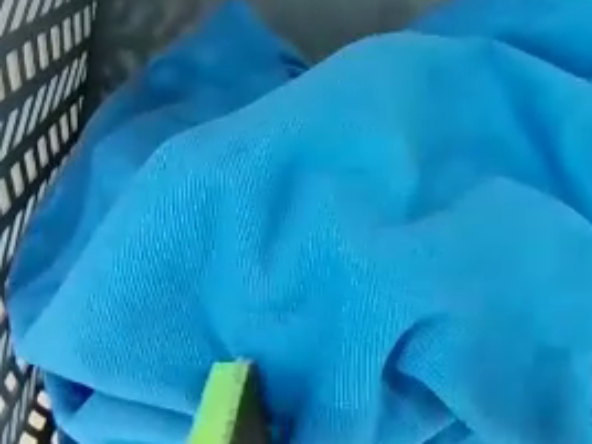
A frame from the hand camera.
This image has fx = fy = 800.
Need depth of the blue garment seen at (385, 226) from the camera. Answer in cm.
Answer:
Around 14.6 centimeters.
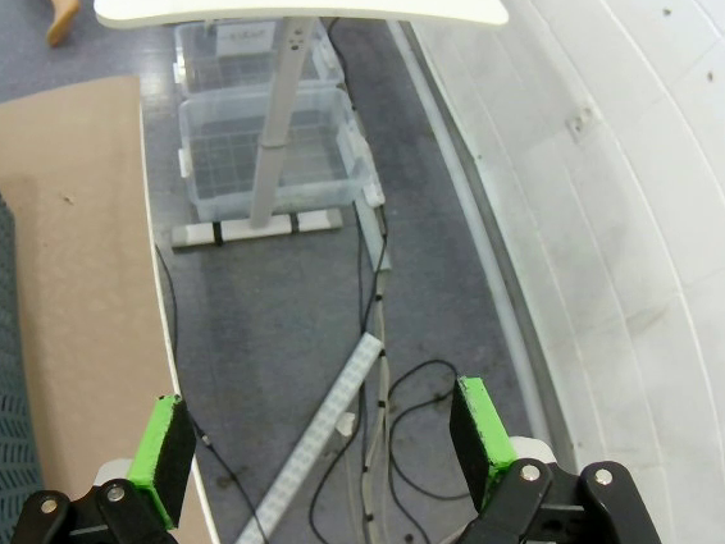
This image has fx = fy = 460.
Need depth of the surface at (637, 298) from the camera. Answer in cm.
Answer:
Around 100.1 centimeters.
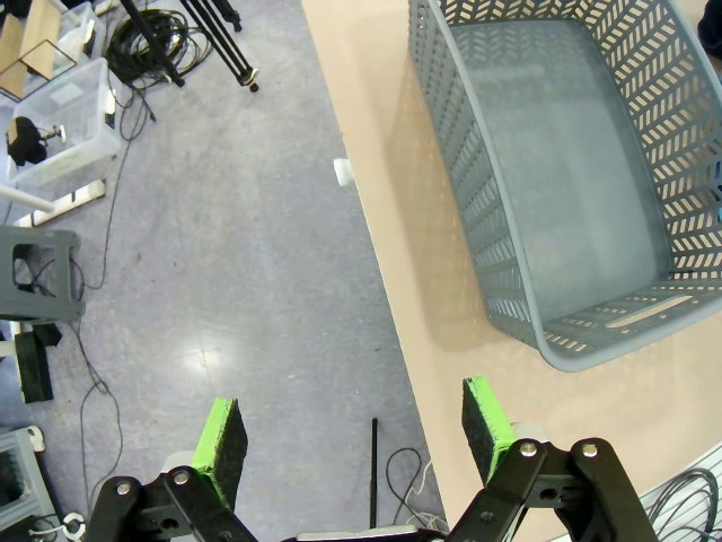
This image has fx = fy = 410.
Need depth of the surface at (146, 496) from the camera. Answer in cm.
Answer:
Around 8.4 centimeters.
